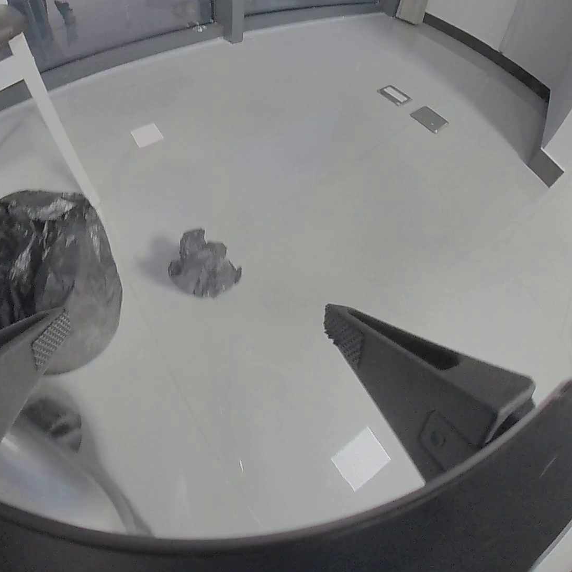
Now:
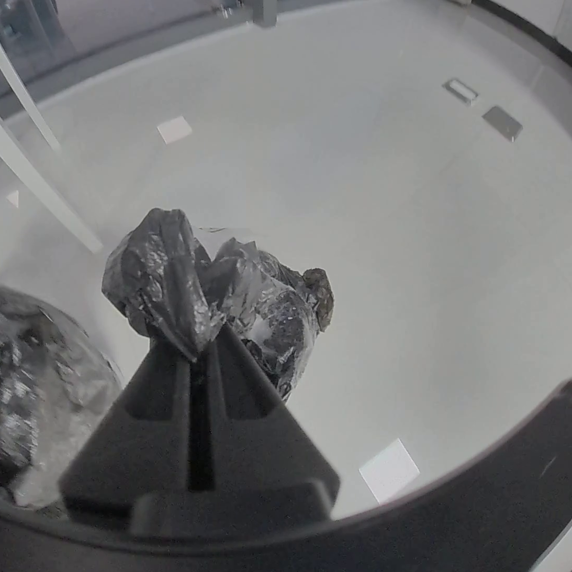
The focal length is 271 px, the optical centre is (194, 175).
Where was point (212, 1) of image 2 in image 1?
[189, 16]
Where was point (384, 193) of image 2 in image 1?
[317, 166]
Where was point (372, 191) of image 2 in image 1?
[307, 164]
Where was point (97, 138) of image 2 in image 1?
[91, 125]
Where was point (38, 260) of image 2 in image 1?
hidden
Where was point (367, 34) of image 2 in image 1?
[319, 49]
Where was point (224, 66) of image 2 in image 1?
[197, 72]
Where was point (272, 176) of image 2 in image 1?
[231, 153]
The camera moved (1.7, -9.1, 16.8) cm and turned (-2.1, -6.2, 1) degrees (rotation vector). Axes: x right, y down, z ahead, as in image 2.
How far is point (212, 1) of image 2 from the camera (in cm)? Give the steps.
In image 1: (189, 16)
Lens distortion: too large to triangulate
Depth ≈ 97.9 cm
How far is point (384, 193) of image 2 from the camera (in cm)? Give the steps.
In image 1: (317, 166)
Lens distortion: too large to triangulate
Depth ≈ 47.4 cm
